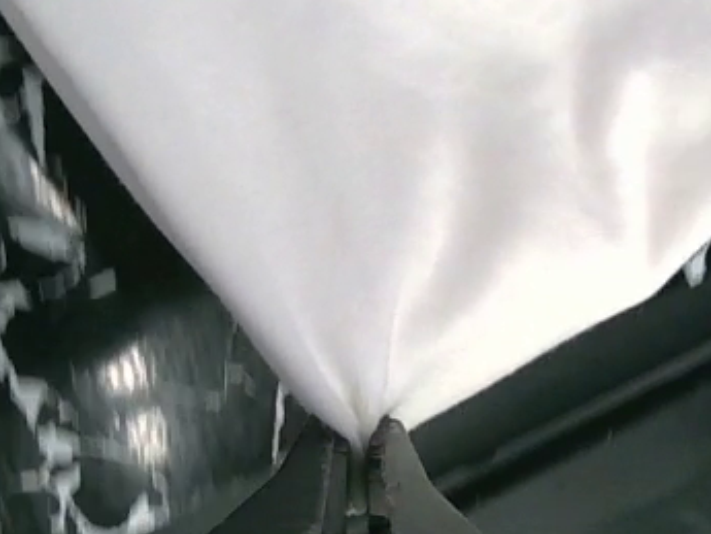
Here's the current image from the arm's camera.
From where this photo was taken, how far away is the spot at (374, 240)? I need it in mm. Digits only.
165
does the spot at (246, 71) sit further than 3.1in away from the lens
yes
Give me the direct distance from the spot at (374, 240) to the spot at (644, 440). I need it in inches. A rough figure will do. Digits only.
7
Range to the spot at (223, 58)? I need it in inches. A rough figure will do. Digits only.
6
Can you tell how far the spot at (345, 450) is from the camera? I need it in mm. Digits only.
121
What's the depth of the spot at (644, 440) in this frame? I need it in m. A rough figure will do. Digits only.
0.29
